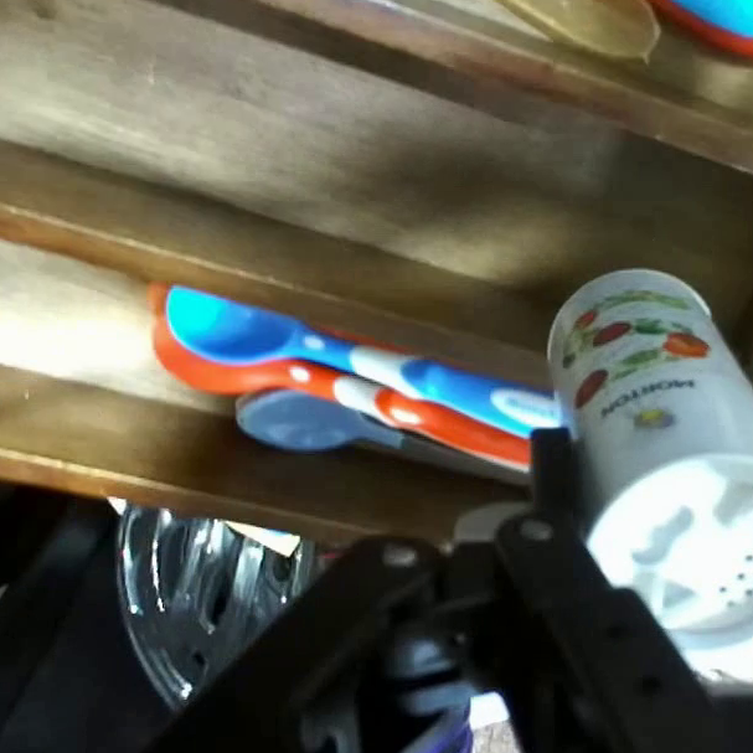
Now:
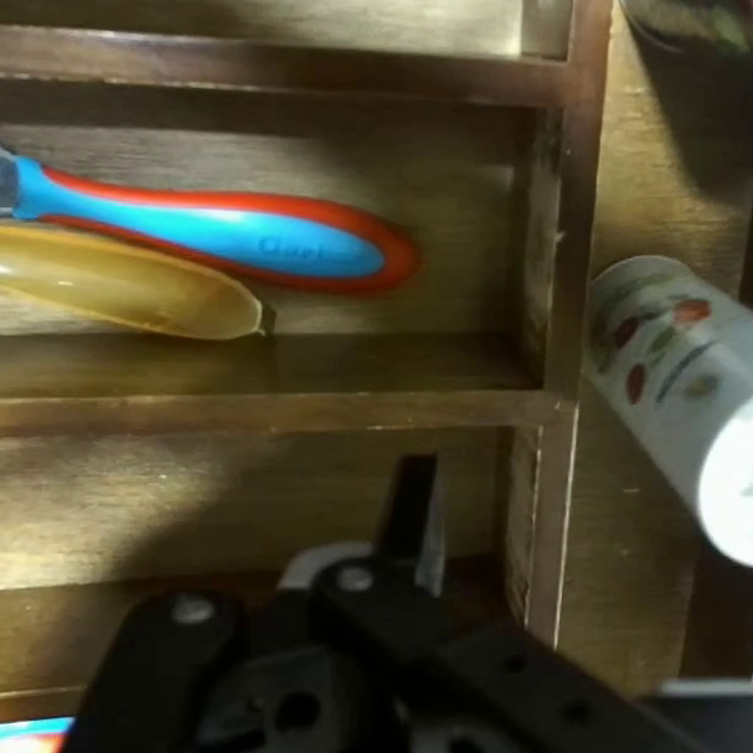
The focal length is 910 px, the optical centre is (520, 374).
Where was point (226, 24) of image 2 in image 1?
out of view
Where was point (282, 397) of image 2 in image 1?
[678, 109]
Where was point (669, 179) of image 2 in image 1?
out of view
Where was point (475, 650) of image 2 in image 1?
on the gripper
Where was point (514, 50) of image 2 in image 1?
out of view
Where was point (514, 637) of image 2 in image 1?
on the gripper
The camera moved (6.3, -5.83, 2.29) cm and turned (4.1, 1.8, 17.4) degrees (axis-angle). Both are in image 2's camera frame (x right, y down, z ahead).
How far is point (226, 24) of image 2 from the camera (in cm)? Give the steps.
Match in image 1: out of view, so can't triangulate
Estimated depth ≈ 20.2 cm
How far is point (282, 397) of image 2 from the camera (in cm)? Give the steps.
Match in image 1: (678, 109)
Lens distortion: small
Corrected for the turn = (678, 109) rotated by (-4.1, -1.8, -17.4) degrees = (572, 148)
Parallax in x = 572 - 282 = 290 px
Pixels from centre = 572 - 520 = 52 px
Depth = (focal length * move right - pixels from centre * move ahead) / parallax = (910 * 6.3 - 52 * 2.29) / 290 = (5733 - 119.08) / 290 = 5613.92 / 290 = 19.4 cm
